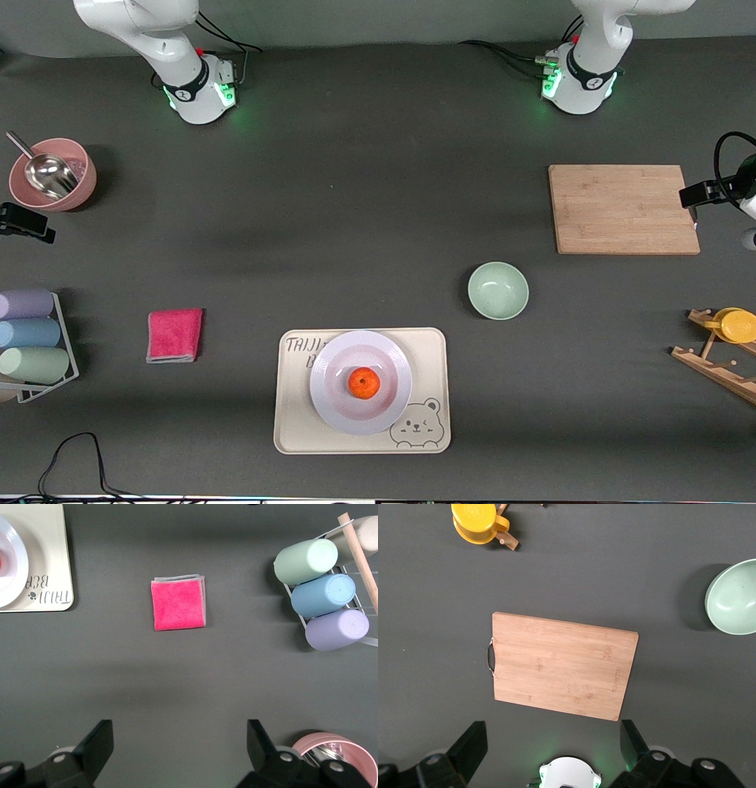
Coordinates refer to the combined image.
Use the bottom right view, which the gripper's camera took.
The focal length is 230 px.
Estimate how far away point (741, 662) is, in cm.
50.0
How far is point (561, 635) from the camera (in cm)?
52.0
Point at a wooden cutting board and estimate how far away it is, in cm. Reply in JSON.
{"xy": [563, 666], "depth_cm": 54.8}
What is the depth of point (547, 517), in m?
0.444
